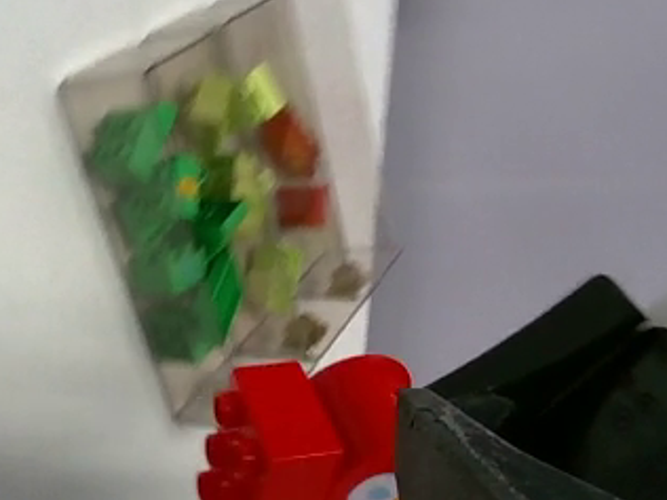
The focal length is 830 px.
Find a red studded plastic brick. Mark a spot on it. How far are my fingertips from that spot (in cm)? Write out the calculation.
Where the fingertips would meet: at (184, 405), depth ≈ 14.9 cm
Red studded plastic brick: at (275, 450), depth ≈ 19.6 cm
Forward = object depth − fingertip depth = 19.6 − 14.9 = 4.7 cm
Right of the fingertips ≈ 2.0 cm
Down from the fingertips ≈ 1.6 cm
Straight-line distance = √(forward² + right² + down²) = √(4.7² + 2.0² + 1.6²) = 5.4 cm
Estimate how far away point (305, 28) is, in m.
0.60
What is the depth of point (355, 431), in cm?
20.6
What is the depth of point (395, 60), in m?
0.85
